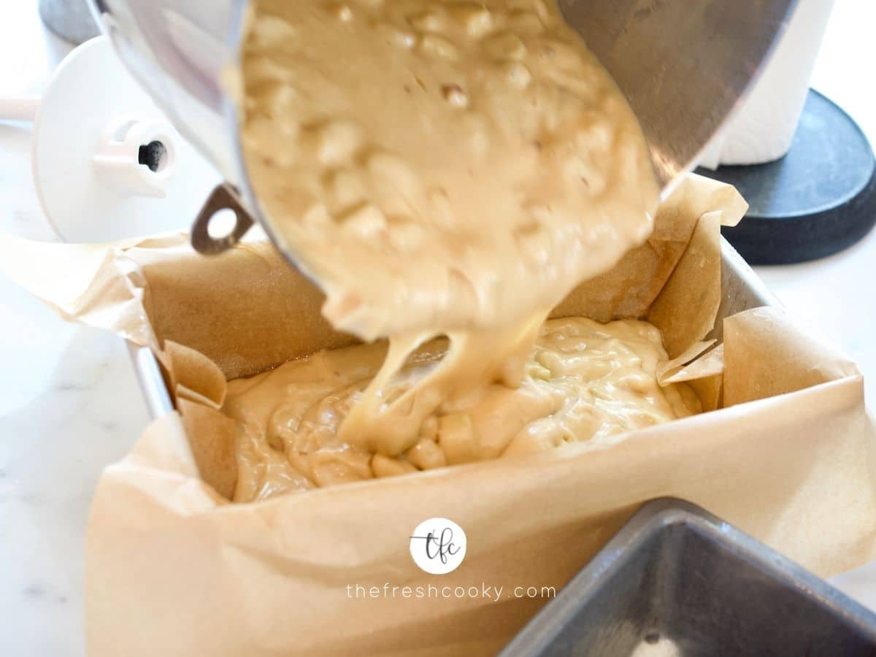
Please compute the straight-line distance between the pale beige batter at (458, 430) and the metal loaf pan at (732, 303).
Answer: 13.0 cm
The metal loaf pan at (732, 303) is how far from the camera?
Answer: 55.7 cm
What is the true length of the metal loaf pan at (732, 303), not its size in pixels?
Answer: 24.0 cm
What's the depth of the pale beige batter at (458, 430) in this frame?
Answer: 50.0 cm
